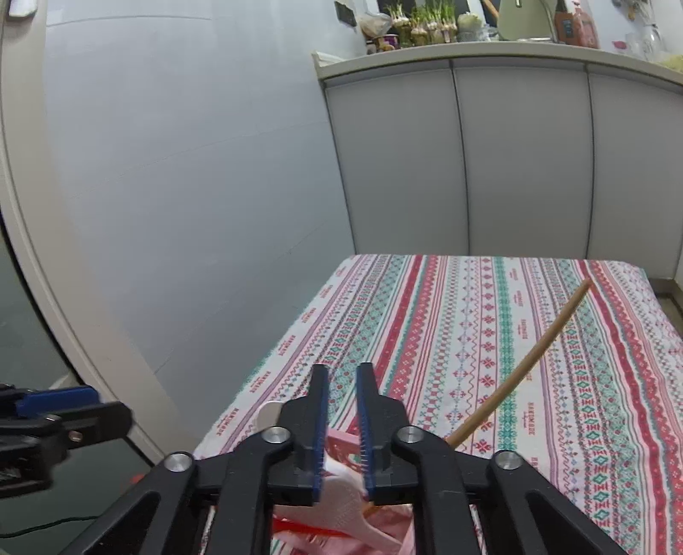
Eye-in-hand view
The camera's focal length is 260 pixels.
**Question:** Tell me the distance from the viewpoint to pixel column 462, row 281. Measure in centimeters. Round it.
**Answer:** 43 centimeters.

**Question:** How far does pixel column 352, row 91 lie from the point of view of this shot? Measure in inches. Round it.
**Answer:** 31 inches.

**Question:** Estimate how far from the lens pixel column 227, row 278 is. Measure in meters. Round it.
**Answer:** 0.59 meters.

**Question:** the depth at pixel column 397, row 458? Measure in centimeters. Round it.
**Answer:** 7 centimeters.

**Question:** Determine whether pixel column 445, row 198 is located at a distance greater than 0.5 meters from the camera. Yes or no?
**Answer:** Yes.

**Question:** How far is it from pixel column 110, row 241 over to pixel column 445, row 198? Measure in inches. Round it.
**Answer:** 34 inches.

